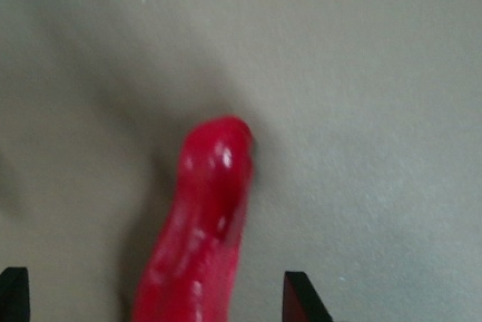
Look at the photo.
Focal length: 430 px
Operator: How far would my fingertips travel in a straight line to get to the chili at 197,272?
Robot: Approximately 2.3 cm
